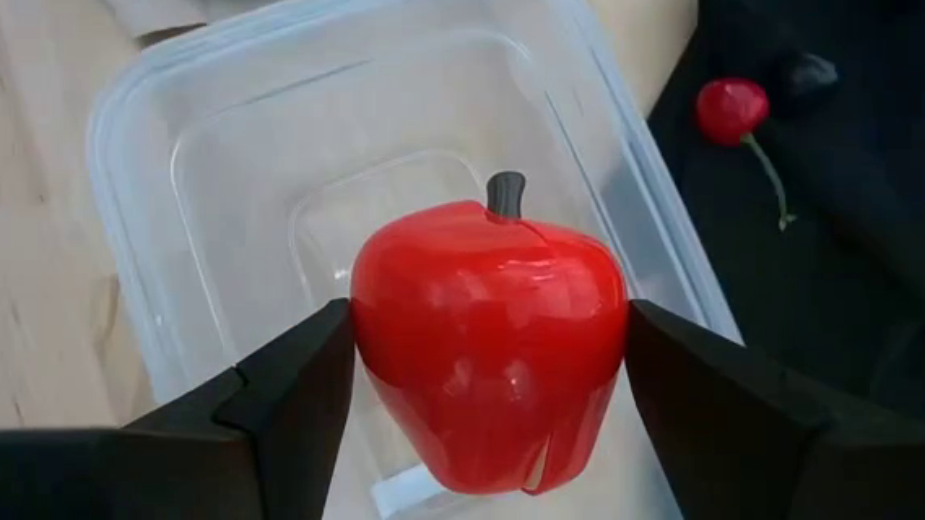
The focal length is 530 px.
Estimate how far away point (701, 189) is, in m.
0.210
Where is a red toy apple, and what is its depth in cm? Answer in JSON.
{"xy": [486, 340], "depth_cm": 9.1}
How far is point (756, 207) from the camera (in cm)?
21.1
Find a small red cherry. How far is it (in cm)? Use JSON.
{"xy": [732, 108], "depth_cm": 19.9}
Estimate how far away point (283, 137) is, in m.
0.206
